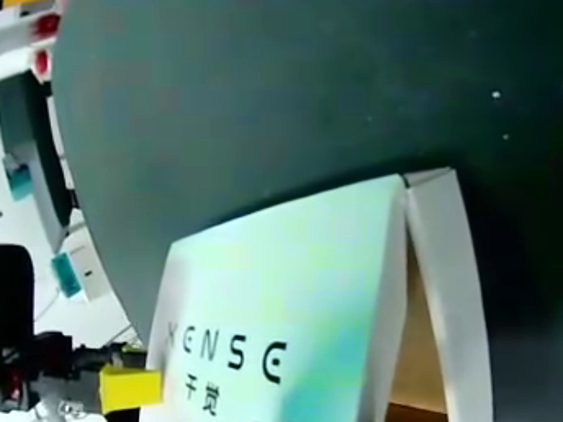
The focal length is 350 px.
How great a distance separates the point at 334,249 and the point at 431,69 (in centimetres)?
8.4

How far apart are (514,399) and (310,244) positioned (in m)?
0.13

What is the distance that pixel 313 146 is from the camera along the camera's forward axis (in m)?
0.18

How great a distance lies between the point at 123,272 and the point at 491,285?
56.4 centimetres

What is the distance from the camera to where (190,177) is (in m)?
0.28

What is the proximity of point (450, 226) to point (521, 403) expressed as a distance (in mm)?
104

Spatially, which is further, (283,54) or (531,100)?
(283,54)

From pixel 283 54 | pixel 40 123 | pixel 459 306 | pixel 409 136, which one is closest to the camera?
pixel 459 306

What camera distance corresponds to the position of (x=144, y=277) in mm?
463

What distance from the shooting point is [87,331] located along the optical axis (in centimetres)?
266.0

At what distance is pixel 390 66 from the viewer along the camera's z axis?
134 mm

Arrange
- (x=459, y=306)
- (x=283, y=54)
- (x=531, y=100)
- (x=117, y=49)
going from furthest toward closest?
(x=117, y=49)
(x=283, y=54)
(x=459, y=306)
(x=531, y=100)

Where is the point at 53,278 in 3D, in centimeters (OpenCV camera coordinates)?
(-205.8, 46.4, 254.6)

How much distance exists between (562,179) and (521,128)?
24mm

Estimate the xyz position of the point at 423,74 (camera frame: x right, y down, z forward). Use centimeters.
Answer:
(5.5, -5.9, 12.5)

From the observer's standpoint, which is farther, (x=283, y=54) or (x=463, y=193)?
(x=283, y=54)

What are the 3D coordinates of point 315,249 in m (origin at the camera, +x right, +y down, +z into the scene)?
(0.014, 0.016, 0.139)

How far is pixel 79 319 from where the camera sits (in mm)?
2631

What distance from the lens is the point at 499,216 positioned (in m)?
0.12

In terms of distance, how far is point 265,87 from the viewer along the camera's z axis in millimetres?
188

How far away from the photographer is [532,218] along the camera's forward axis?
0.350 feet

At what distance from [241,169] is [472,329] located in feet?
0.55

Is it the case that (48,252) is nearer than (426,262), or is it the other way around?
(426,262)
